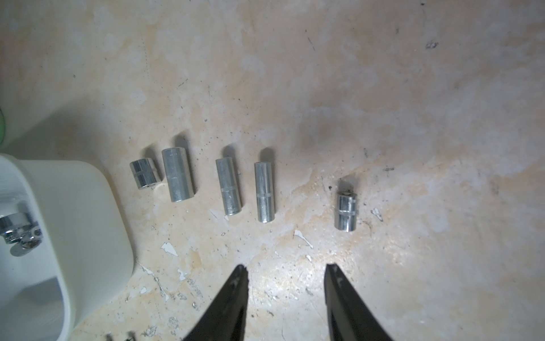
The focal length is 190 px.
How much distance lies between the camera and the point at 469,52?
0.434 ft

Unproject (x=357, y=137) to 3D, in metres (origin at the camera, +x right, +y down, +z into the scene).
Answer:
(0.062, -0.022, 0.154)

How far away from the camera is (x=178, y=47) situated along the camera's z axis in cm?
18.4

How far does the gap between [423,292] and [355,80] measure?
0.17m

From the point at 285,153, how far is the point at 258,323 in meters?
0.16

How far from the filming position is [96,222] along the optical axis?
0.20m

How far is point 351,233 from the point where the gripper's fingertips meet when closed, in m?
0.09

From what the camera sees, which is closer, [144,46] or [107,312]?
[144,46]

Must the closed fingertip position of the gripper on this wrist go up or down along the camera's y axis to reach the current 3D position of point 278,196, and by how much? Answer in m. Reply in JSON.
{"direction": "up", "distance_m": 0.026}

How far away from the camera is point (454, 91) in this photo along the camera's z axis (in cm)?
13.6

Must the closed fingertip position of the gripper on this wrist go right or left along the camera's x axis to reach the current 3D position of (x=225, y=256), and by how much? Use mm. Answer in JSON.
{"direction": "left", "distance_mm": 54}

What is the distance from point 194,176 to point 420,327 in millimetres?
231

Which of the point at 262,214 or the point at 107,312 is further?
the point at 107,312

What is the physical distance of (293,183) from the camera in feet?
0.55

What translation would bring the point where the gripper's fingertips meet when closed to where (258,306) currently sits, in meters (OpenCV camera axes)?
(-0.021, 0.077, 0.091)

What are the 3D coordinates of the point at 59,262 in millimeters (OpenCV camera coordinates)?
(-188, 77, 163)

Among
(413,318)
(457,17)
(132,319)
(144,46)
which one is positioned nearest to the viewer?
(457,17)

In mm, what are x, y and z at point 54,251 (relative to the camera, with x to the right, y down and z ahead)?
(-195, 68, 165)

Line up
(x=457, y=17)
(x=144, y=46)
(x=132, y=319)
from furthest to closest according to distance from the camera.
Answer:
(x=132, y=319)
(x=144, y=46)
(x=457, y=17)

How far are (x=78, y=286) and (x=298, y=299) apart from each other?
19.5 centimetres

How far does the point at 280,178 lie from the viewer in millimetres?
171

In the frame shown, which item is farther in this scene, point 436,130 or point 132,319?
point 132,319

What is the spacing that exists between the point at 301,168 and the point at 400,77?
98mm

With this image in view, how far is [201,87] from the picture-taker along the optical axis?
0.596ft

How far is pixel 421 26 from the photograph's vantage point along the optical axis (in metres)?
0.14

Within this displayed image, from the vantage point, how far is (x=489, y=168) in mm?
134

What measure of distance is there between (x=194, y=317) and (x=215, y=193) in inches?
5.16
